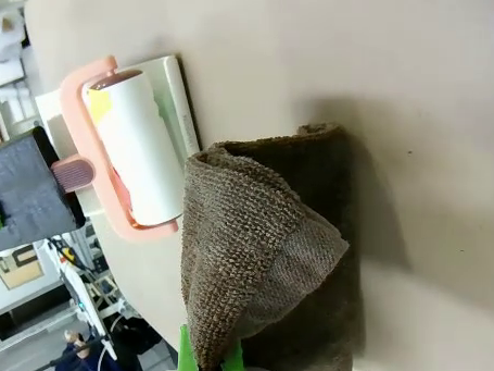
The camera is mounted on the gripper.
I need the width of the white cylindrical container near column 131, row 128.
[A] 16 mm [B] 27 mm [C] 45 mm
C
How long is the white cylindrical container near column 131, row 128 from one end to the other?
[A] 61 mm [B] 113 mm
B
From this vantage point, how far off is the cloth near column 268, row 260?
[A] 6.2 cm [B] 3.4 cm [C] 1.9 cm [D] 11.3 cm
D
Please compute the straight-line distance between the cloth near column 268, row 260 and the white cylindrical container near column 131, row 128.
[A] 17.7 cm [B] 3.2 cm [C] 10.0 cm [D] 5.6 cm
A
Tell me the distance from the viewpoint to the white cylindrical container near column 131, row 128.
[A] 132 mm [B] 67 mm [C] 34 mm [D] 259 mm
D
